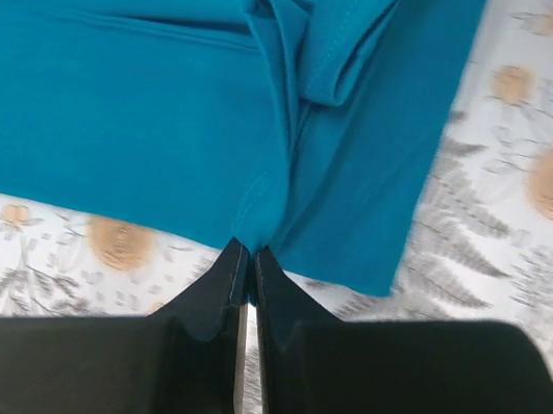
Along the camera's viewing axis, pixel column 402, row 6 is 0.194 metres out.
Measured point to point, pixel column 55, row 85 and pixel column 402, row 6 are 0.188 metres apart.
Pixel column 3, row 15 and pixel column 207, row 285 are 0.226 metres apart.
The estimated depth of pixel column 207, row 285 from the camera is 0.097 metres.
